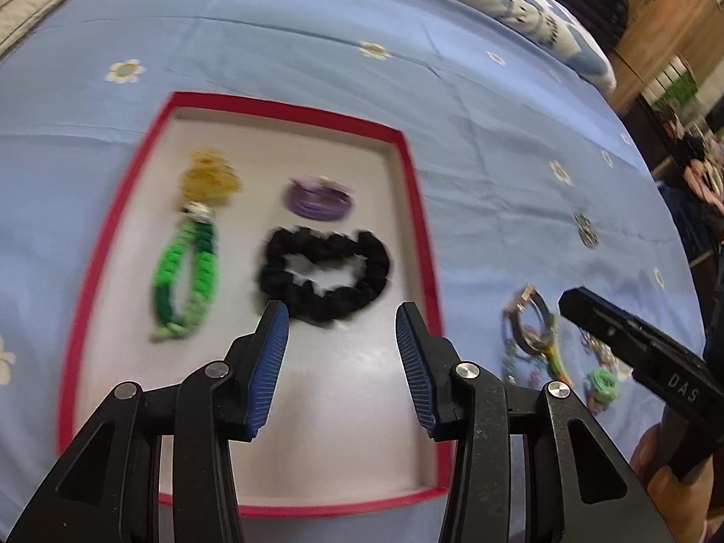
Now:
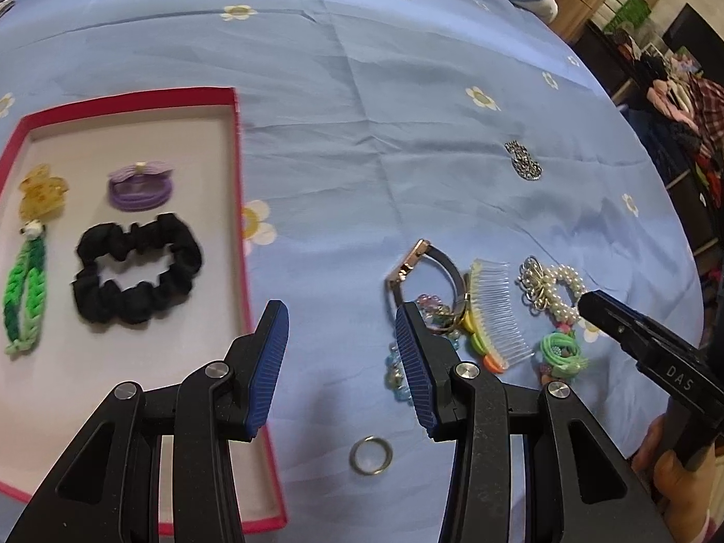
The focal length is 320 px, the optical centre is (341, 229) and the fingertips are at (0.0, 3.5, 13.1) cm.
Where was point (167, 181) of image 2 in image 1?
[348, 200]
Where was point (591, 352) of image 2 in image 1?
[622, 388]
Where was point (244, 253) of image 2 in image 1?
[434, 278]
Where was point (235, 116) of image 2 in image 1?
[405, 157]
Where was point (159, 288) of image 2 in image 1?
[362, 295]
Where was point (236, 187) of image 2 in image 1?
[416, 221]
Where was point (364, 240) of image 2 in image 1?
[489, 277]
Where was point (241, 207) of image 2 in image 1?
[426, 239]
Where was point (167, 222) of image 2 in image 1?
[368, 238]
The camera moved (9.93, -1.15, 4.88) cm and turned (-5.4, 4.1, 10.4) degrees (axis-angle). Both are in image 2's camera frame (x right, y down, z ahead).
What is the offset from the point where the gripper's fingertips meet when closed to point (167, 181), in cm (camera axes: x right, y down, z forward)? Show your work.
Same point in image 1: (348, 200)
Lens distortion: too large to triangulate
Depth by eye: about 19.0 cm
Right of the camera: about -11.7 cm
Down from the camera: about -3.2 cm
From the fingertips = (right, down, depth) - fingertips = (-11.7, -3.2, 19.0) - (0.0, 3.5, 13.1) = (-11.7, -6.7, 5.9) cm
Between the fingers? no
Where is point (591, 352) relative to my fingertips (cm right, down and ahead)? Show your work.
Same point in image 1: (622, 388)
Lens distortion: too large to triangulate
Depth by eye: about 21.1 cm
Right of the camera: about 23.0 cm
Down from the camera: about 11.3 cm
From the fingertips = (right, down, depth) - fingertips = (23.0, 11.3, 21.1) - (0.0, 3.5, 13.1) = (23.0, 7.8, 8.0) cm
Between the fingers? no
